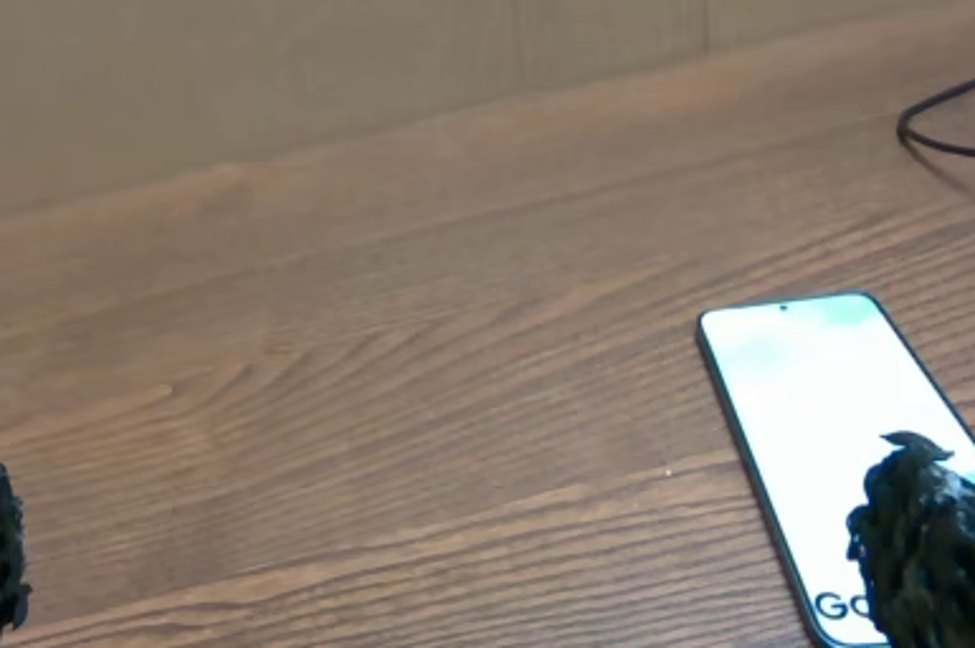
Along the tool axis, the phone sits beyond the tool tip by 19 cm.
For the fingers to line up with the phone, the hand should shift 16 cm to the right.
